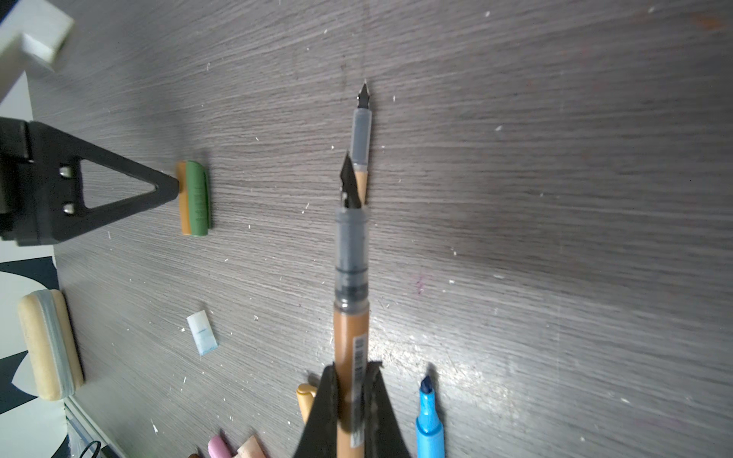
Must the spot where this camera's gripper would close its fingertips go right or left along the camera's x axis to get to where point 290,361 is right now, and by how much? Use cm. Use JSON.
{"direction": "left", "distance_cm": 4.6}

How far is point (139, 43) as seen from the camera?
247 mm

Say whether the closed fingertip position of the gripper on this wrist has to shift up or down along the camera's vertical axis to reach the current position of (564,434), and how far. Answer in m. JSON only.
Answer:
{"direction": "down", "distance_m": 0.037}

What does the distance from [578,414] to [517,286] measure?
5.8cm

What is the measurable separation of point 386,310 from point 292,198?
94 mm

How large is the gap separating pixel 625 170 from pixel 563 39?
0.054 meters

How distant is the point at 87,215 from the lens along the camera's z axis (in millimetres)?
171

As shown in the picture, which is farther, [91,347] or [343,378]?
[91,347]

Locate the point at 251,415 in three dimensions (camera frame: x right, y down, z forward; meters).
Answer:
(-0.089, 0.155, 0.231)

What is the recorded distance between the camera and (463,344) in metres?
0.135

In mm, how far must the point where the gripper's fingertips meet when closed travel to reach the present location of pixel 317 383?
109

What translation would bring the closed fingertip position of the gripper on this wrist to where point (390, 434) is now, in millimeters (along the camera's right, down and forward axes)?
(11, -4, -31)

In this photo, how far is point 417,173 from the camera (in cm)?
13.6

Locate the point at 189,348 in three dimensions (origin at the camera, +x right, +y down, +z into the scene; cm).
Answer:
(-17.0, 11.5, 27.0)

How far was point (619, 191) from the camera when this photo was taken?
0.100m

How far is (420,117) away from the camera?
0.132 metres

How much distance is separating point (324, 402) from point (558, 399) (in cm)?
11.5

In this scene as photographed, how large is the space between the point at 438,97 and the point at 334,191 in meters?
0.075

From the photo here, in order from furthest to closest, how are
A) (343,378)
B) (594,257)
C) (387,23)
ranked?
(387,23) > (594,257) > (343,378)

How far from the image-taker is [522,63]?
10.9 cm

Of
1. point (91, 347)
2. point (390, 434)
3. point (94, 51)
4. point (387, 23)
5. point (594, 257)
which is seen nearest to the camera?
point (390, 434)

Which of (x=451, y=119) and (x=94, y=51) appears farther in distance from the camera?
(x=94, y=51)

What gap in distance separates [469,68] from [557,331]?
11.9 cm

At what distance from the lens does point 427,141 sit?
0.431 ft

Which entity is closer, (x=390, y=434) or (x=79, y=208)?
(x=390, y=434)

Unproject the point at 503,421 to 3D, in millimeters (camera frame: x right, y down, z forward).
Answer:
(77, 90, 129)

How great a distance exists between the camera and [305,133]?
167mm
